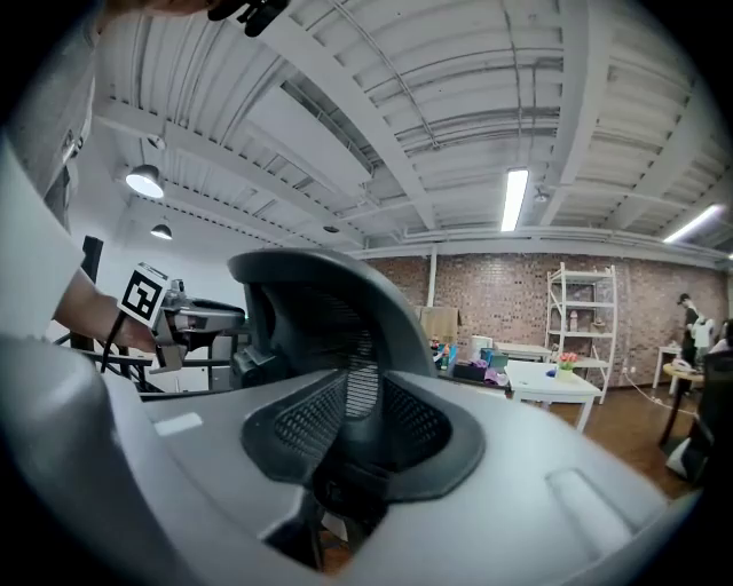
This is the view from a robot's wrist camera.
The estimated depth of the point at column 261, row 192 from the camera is 2.700 m.
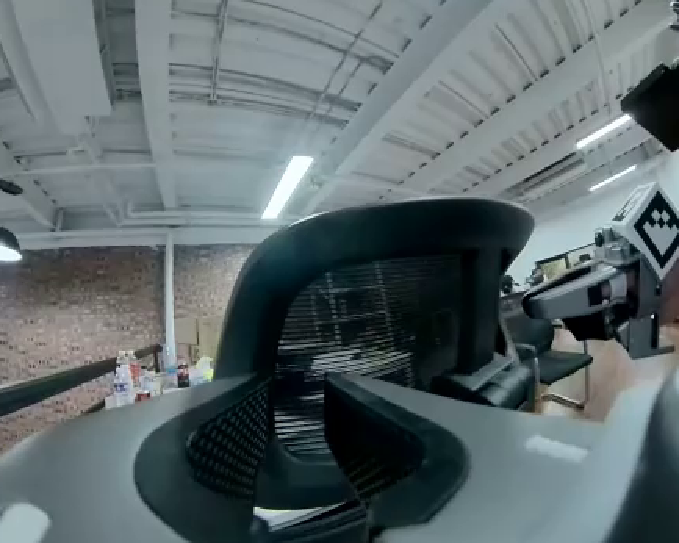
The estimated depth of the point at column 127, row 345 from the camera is 2.159 m.
